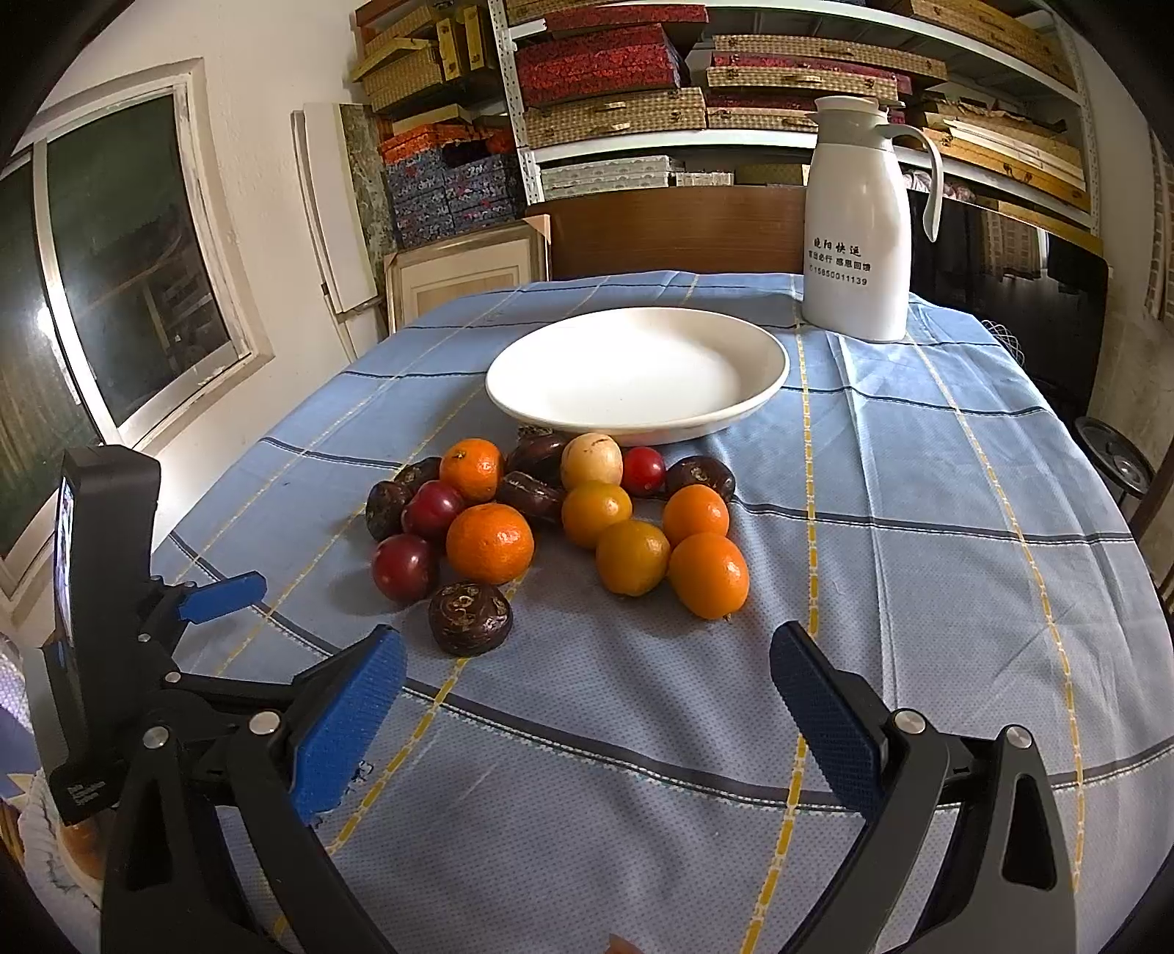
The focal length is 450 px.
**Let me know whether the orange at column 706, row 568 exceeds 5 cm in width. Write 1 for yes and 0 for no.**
0

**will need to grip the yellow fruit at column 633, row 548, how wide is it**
3.5 cm

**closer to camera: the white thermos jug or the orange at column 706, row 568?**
The orange

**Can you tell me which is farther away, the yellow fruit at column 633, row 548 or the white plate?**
The white plate

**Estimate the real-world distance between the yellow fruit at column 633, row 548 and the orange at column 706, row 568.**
3.6 cm

